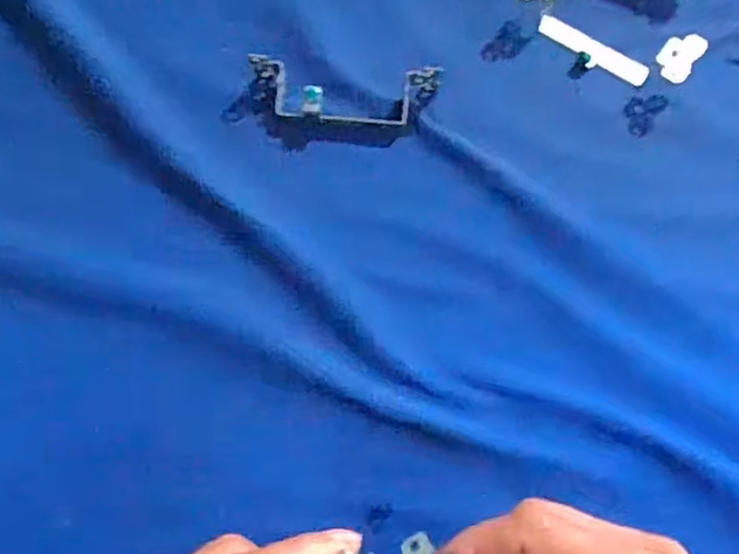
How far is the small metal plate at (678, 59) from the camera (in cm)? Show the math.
Edges: (695, 33), (664, 79)
Real size: about 3.0 cm
Size in pixels = sqrt((695 - 664)^2 + (79 - 33)^2) = 55 px
Focal length: about 720 px
Depth = focal length * real size / size in pixels = 720 * 3.0 / 55 = 39.3 cm
